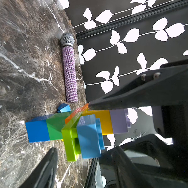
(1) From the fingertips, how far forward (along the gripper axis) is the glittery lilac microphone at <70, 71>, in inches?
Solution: 11.0 inches.
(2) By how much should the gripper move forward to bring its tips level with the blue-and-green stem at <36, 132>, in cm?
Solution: 6.0 centimeters.
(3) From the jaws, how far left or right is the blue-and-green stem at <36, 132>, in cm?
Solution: Left 7.4 centimeters.
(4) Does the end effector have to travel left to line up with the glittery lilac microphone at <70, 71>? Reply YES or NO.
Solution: YES.
